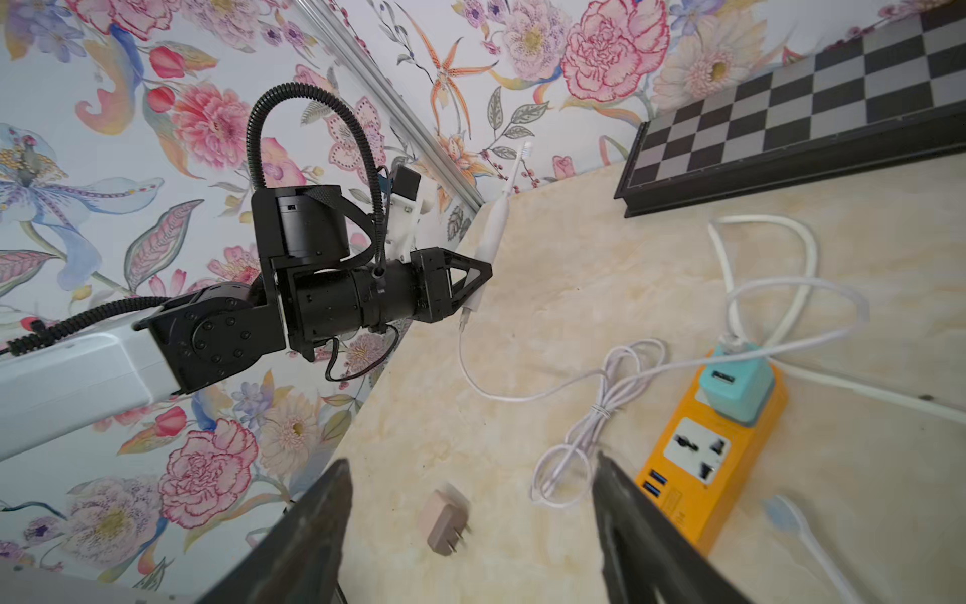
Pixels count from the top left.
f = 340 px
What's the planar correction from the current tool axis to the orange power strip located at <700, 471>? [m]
Right 0.161 m, down 0.127 m.
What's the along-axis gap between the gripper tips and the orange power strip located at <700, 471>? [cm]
About 10.0 cm.
